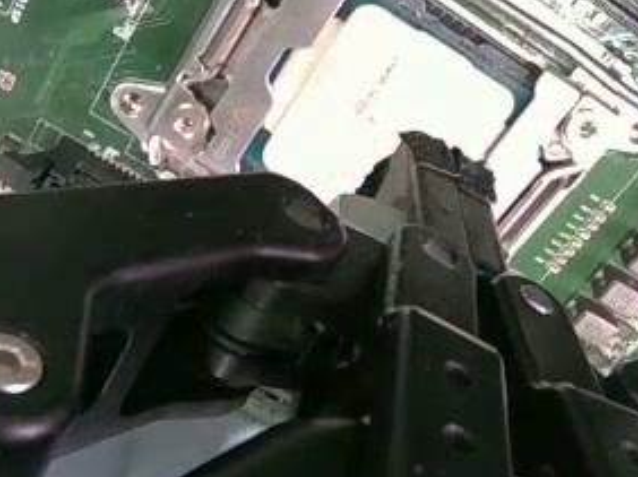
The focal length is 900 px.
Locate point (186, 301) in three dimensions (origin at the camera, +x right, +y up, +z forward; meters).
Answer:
(-0.015, -0.007, 0.104)

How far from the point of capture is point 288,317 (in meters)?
0.108

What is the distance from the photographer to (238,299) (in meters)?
0.105

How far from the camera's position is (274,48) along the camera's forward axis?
0.180 metres

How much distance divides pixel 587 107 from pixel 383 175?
0.183 feet

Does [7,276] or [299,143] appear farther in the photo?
[299,143]

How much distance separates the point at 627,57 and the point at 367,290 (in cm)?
9.6

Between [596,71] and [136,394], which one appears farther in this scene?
[596,71]

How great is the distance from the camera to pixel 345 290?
0.112 m

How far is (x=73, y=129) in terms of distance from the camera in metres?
0.201

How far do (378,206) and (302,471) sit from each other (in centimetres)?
5.9

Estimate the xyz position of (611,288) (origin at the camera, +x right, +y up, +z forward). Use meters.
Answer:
(0.067, -0.011, 0.201)

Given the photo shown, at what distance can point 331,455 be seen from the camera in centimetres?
8.3

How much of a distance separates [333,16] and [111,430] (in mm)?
103

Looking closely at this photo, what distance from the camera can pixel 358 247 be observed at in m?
0.120

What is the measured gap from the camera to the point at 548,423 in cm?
9.9

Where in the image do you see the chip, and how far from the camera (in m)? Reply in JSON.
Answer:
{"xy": [385, 87], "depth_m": 0.180}

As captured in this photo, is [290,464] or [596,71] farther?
[596,71]
